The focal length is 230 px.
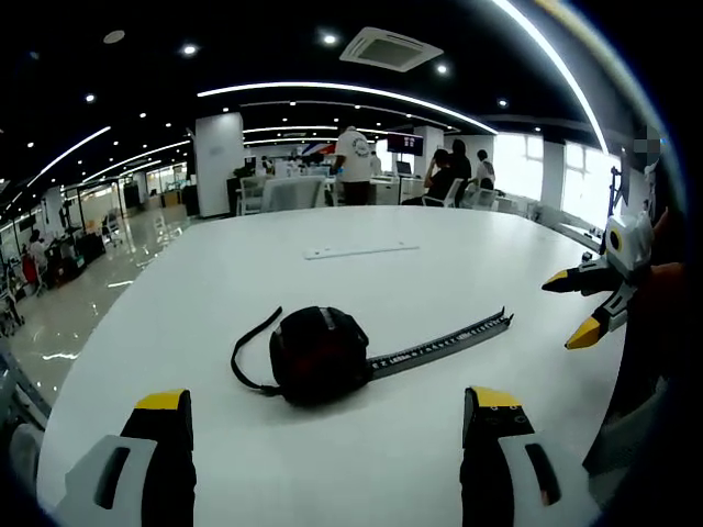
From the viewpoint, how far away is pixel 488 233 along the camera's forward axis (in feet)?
2.51

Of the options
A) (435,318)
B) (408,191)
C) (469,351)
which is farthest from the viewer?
(408,191)

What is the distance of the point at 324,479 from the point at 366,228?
67.4 cm

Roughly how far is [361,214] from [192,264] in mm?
652

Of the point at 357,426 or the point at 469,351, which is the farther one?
the point at 469,351

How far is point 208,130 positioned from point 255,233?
18.167 feet

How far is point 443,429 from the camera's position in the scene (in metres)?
0.16

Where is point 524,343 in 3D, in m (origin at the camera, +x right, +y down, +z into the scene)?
(0.264, 0.093, 0.249)

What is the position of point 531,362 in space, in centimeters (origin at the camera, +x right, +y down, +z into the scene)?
(24.9, 11.0, 21.4)

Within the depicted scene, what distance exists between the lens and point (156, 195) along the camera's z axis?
4441mm

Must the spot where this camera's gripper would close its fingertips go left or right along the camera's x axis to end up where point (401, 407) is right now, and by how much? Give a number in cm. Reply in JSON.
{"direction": "right", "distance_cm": 5.4}

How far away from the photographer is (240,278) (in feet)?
1.38

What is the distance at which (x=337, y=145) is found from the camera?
2.64 meters

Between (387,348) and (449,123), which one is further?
(449,123)

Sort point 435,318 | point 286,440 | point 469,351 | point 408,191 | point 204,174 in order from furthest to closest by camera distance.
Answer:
point 204,174
point 408,191
point 435,318
point 469,351
point 286,440

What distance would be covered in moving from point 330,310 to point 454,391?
155mm

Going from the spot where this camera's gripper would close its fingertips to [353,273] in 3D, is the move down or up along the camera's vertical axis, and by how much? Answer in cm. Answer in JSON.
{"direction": "up", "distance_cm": 6.7}

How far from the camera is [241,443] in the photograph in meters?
0.15

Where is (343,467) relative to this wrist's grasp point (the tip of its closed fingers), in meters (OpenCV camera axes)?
(-0.001, 0.090, 0.024)

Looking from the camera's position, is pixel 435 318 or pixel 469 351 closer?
pixel 469 351

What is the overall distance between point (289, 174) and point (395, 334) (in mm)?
5531

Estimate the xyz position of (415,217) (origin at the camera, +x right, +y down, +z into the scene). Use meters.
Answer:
(0.309, -0.248, 0.901)

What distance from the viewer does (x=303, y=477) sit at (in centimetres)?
13.0

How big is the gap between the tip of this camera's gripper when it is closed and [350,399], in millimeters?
104

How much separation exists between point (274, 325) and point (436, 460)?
0.25 m

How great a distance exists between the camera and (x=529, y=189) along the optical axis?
392.4cm

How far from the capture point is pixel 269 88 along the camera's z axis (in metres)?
3.50
